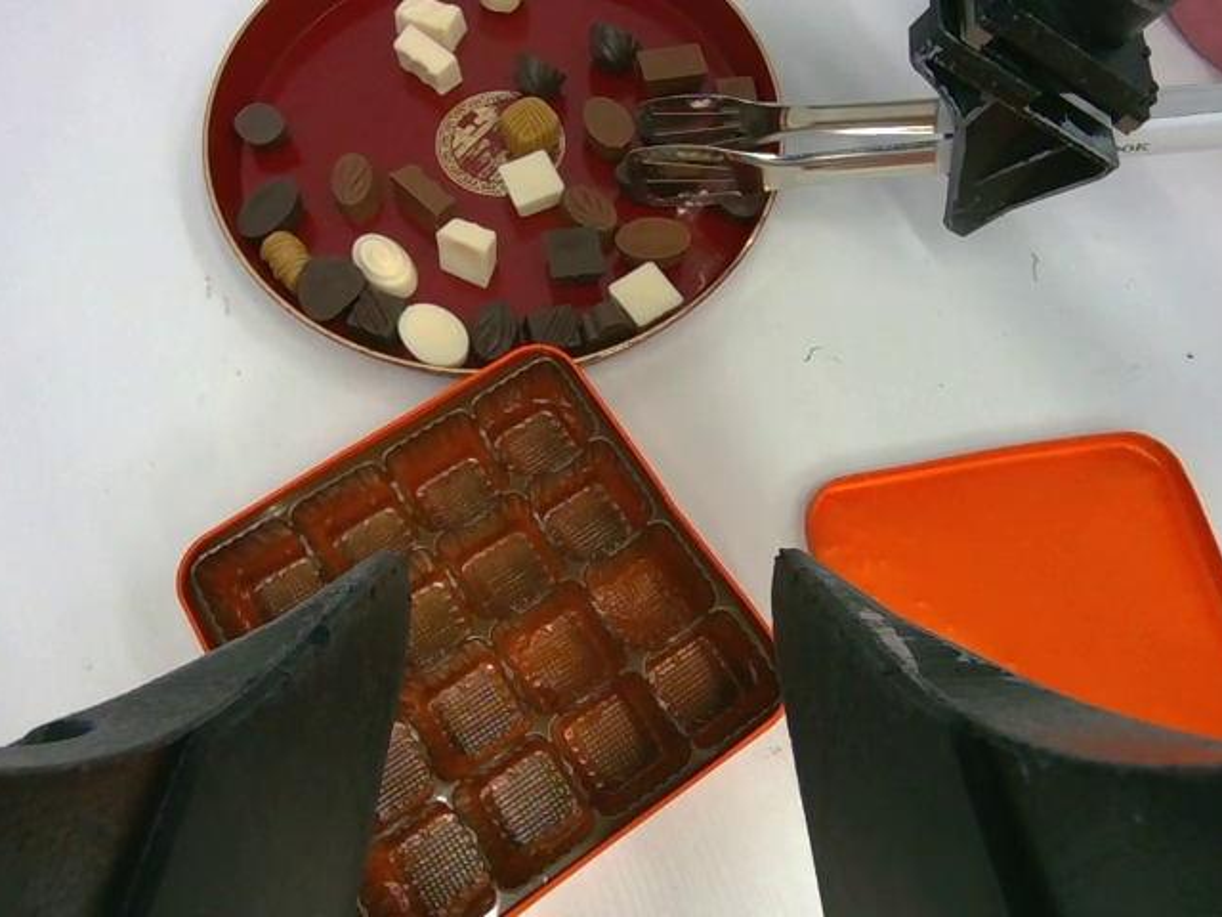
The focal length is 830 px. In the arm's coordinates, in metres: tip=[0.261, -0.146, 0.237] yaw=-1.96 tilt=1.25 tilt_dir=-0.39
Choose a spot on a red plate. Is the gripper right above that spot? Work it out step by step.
Red plate: at (308, 62)
Where the gripper would land: (590, 679)
Offset right in the picture ≈ -0.157 m
Offset up in the picture ≈ 0.341 m
Picture right, in the arm's axes = (cos(yaw), sin(yaw)) = (cos(-1.96), sin(-1.96)) = (-0.379, -0.925)
Picture up, in the arm's axes = (-sin(yaw), cos(yaw)) = (0.925, -0.379)
Move = offset right · picture right + offset up · picture up = -0.157 · (-0.379, -0.925) + 0.341 · (0.925, -0.379) = (0.375, 0.016) m
Target = tip + move = (0.261, -0.146) + (0.375, 0.016) = (0.636, -0.130) m
Length of the move = √(0.375² + 0.016²) = 0.375 m
Lined up (within 0.02 m)? 0.375 ≥ 0.02, so no
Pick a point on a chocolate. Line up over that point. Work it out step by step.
Chocolate: at (426, 201)
Where the gripper would land: (590, 679)
Offset right in the picture ≈ -0.081 m
Offset up in the picture ≈ 0.234 m
Picture right, in the arm's axes = (cos(yaw), sin(yaw)) = (cos(-1.96), sin(-1.96)) = (-0.379, -0.925)
Picture up, in the arm's axes = (-sin(yaw), cos(yaw)) = (0.925, -0.379)
Move = offset right · picture right + offset up · picture up = -0.081 · (-0.379, -0.925) + 0.234 · (0.925, -0.379) = (0.247, -0.014) m
Target = tip + move = (0.261, -0.146) + (0.247, -0.014) = (0.508, -0.160) m
Length of the move = √(0.247² + (-0.014)²) = 0.247 m
Lined up before moving (within 0.02 m)? 0.247 ≥ 0.02, so no
